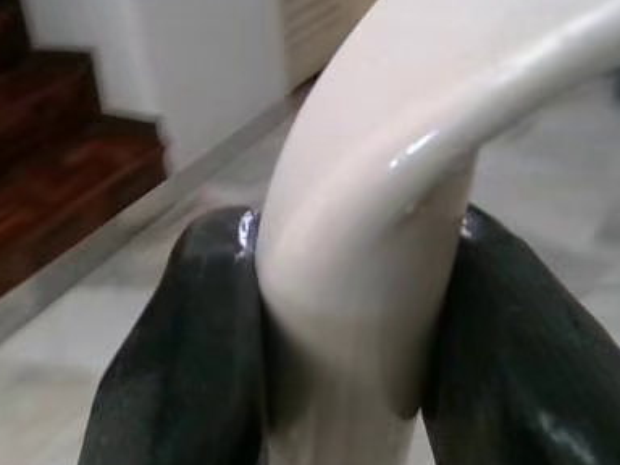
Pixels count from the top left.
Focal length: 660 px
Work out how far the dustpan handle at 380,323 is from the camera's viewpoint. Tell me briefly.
Somewhere near 2.7 inches.
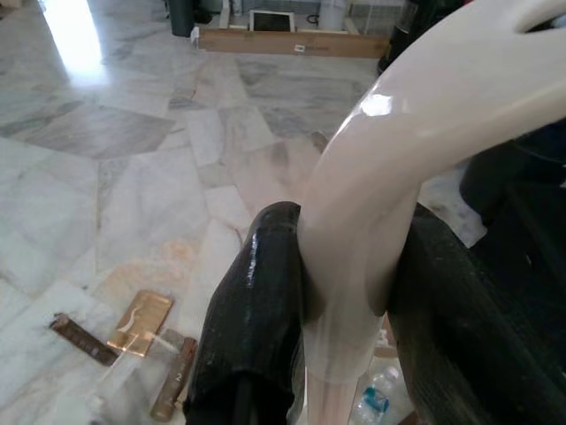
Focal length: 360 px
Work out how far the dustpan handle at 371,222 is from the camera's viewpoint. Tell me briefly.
Somewhere near 2.4 inches.
